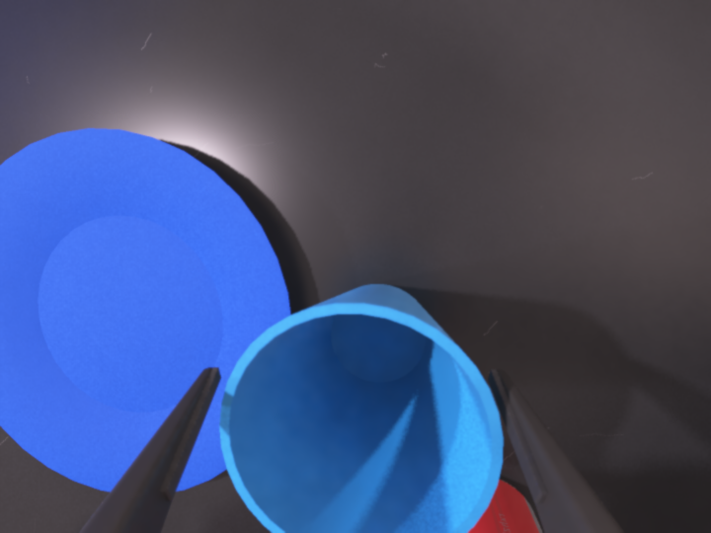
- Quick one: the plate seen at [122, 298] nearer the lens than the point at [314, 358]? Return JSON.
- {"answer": false}
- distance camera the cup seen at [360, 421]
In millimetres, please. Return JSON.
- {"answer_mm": 171}
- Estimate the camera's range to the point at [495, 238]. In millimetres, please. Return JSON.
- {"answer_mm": 189}
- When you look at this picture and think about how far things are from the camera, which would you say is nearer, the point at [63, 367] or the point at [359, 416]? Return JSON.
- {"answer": "point at [359, 416]"}
